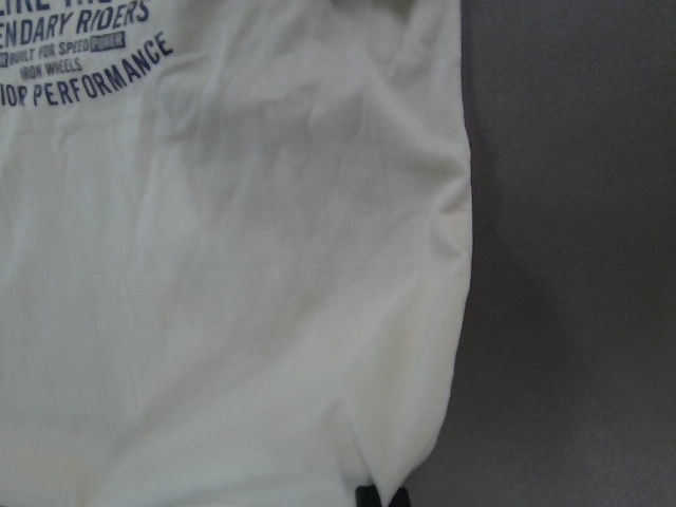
Measured from the camera, the surface at [214, 352] is 22.4 centimeters away.
The depth of the surface at [491, 353] is 20.0 centimeters.
The distance between the camera and the surface at [44, 479] comes out to 24.9 centimeters.
The picture puts the surface at [322, 231] at a depth of 20.7 centimeters.
Measured from the camera, the surface at [350, 390] is 18.1 centimeters away.
Judging by eye, the surface at [368, 87] is 19.4 centimeters from the camera.
